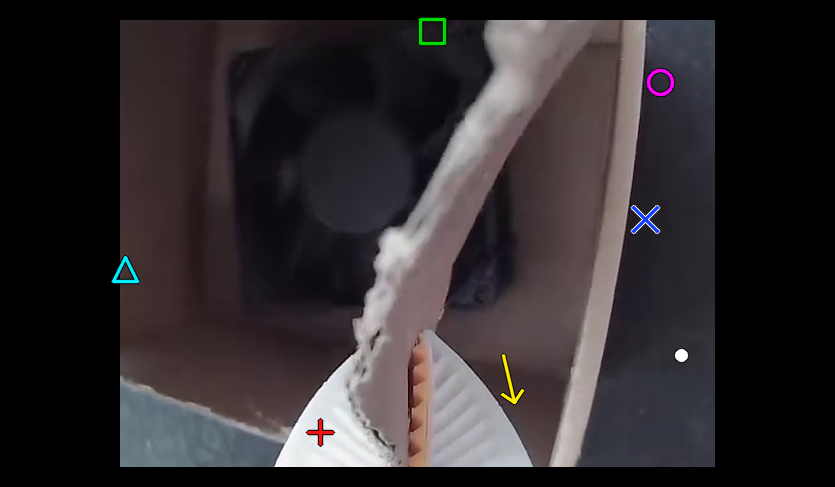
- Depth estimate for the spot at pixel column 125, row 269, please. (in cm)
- 25.0 centimeters
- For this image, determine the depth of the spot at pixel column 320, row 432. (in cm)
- 12.3 centimeters
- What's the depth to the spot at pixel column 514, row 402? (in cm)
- 22.6 centimeters
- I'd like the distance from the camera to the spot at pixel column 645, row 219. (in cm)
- 22.5 centimeters
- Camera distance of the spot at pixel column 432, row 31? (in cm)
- 21.9 centimeters
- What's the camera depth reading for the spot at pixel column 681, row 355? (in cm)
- 22.7 centimeters
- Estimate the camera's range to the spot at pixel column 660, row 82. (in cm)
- 21.5 centimeters
